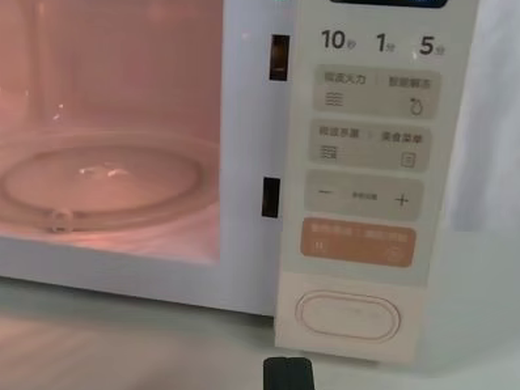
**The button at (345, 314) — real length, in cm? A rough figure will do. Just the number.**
6

